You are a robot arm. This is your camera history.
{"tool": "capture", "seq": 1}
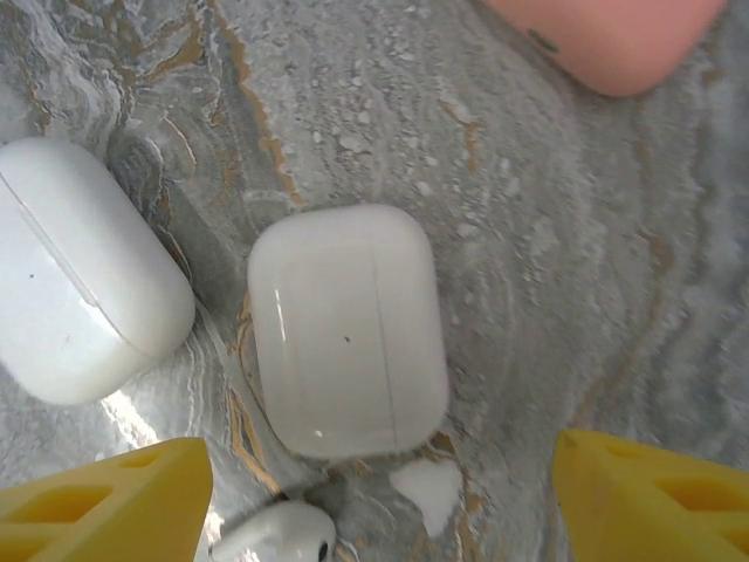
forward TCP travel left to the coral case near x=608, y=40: 2 inches
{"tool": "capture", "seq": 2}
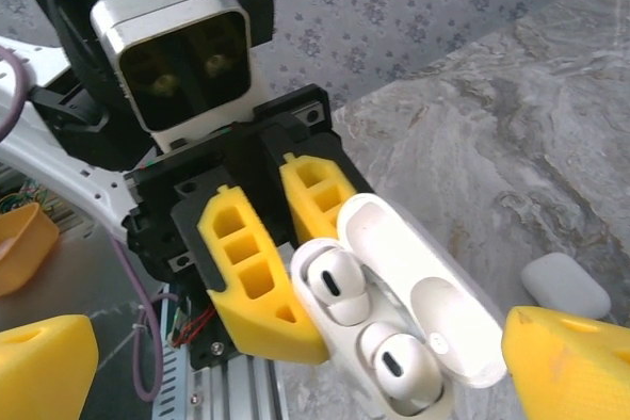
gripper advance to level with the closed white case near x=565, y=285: 7 inches
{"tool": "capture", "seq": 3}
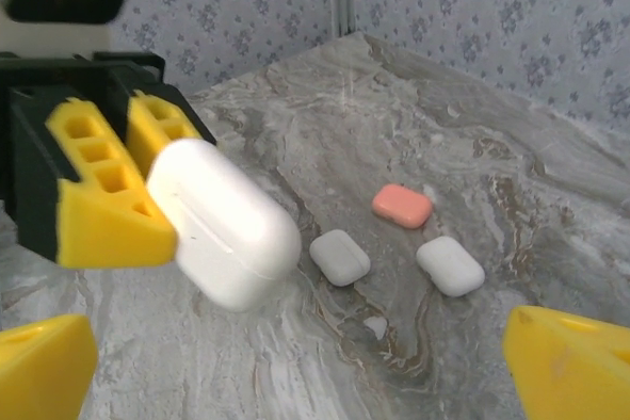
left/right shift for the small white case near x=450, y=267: 6 inches right
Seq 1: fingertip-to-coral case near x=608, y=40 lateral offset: 2 inches right
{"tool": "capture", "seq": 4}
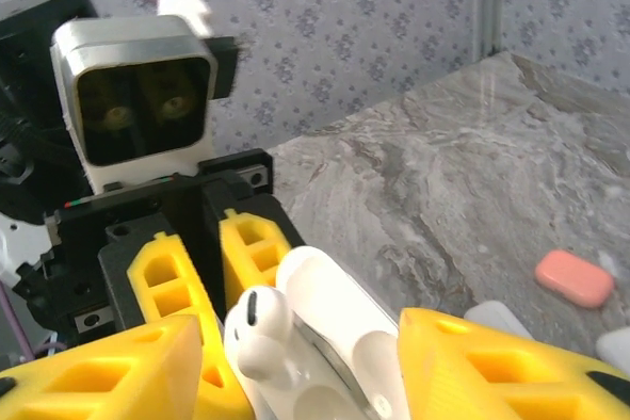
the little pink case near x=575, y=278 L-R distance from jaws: 10 inches right
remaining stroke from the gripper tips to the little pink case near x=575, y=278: 9 inches
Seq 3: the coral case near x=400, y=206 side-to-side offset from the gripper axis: 4 inches right
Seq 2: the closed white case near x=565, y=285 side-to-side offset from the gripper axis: 8 inches right
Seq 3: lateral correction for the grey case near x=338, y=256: right
